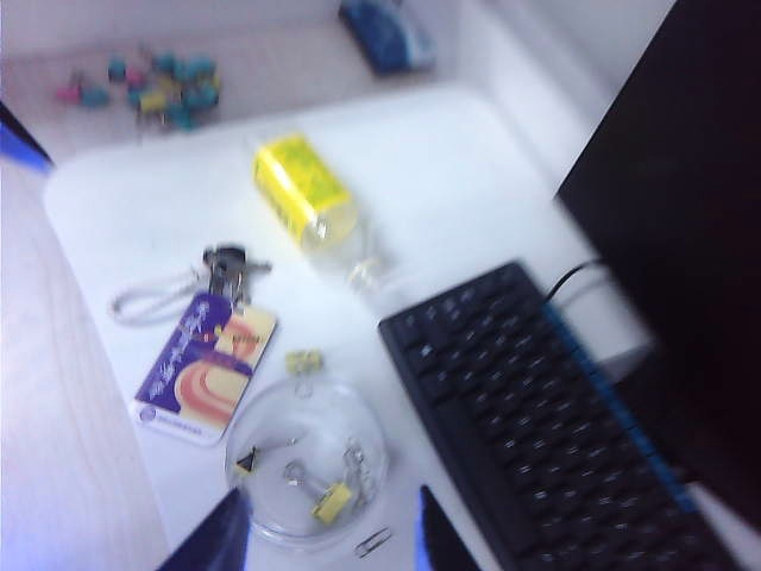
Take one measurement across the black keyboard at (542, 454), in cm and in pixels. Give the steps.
Real size ~ 14.2 cm
Edges: (467, 505), (621, 403)
Apparent size = sqrt((621 - 467)**2 + (505 - 403)**2) = 185 px
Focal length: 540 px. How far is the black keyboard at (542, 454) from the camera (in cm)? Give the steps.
Distance from the camera = focal length * real size / apparent size = 540 * 14.2 / 185 = 41.4 cm
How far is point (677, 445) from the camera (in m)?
0.413
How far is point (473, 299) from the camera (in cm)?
45.1
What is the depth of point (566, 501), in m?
0.378
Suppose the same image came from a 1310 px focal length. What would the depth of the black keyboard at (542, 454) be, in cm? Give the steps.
Distance from the camera = focal length * real size / apparent size = 1310 * 14.2 / 185 = 100.6 cm
